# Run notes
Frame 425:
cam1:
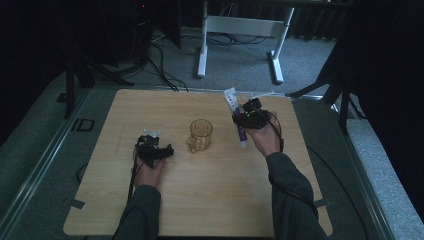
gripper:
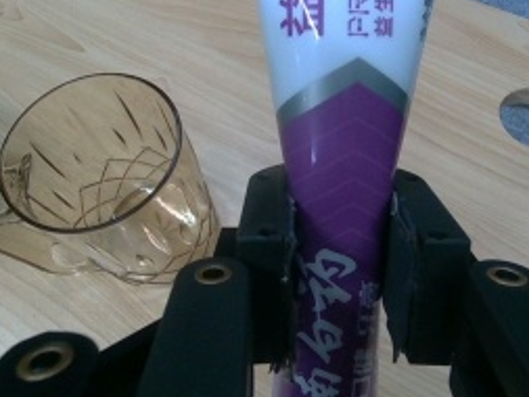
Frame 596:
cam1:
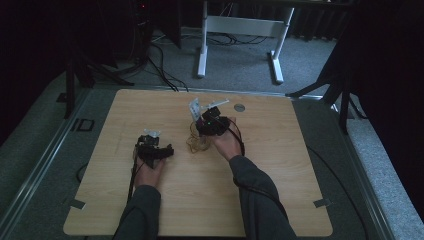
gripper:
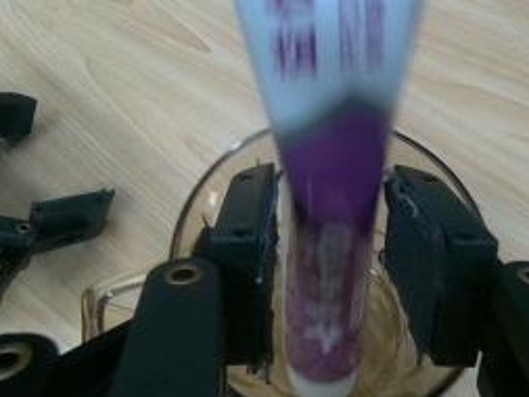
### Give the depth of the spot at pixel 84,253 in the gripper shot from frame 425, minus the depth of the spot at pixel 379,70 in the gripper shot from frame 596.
12.7 cm

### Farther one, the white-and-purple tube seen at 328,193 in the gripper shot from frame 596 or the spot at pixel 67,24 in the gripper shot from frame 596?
The spot at pixel 67,24 in the gripper shot from frame 596

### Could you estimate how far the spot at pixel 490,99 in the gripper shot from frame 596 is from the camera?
23.9 cm

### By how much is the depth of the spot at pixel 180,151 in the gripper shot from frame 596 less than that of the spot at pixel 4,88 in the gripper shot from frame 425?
9.9 cm

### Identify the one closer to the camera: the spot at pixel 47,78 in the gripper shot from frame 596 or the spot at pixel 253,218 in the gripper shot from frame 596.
The spot at pixel 253,218 in the gripper shot from frame 596

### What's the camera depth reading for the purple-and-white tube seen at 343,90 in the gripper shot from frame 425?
7.9 cm

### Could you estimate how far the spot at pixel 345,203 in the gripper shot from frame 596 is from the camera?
8.6 cm

